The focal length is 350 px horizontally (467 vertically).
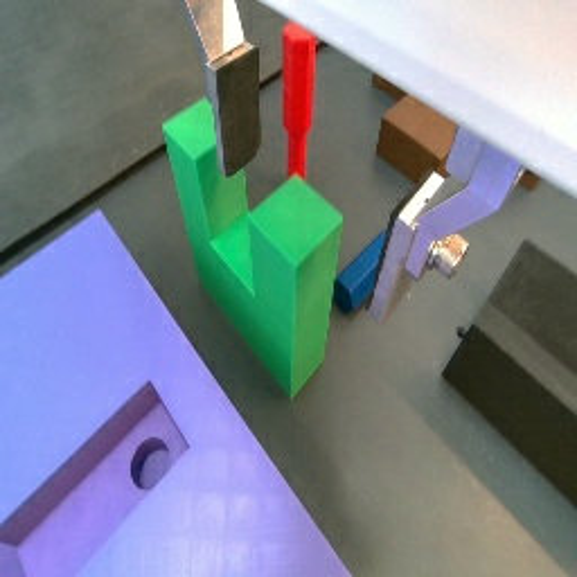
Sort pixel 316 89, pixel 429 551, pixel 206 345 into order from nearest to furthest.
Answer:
pixel 429 551, pixel 206 345, pixel 316 89

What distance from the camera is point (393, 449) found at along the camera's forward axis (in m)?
0.208

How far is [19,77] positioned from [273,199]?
24.0 centimetres

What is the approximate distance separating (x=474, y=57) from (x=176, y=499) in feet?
0.486

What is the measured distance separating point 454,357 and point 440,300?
5.0cm

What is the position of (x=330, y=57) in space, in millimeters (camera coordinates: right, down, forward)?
(57, -206, 413)

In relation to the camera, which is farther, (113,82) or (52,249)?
(113,82)

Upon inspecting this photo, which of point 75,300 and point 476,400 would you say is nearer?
point 75,300

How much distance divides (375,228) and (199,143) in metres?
0.163

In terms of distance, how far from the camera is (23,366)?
17.2 cm

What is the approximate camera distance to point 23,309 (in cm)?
18.6

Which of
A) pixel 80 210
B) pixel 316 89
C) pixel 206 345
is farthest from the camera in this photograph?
pixel 316 89

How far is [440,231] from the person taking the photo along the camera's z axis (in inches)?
4.16

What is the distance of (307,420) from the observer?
21.6 cm

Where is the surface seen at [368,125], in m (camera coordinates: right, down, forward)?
(0.087, -0.124, 0.352)

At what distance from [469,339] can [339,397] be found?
80 mm

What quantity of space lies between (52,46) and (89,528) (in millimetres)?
269

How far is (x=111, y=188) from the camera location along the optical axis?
0.311m

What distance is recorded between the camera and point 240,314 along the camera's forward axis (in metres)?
0.225

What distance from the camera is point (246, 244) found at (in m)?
0.208

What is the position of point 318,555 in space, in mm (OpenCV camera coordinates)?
(14, 77, 135)

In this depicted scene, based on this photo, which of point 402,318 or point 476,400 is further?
point 402,318

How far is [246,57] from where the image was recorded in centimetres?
15.1
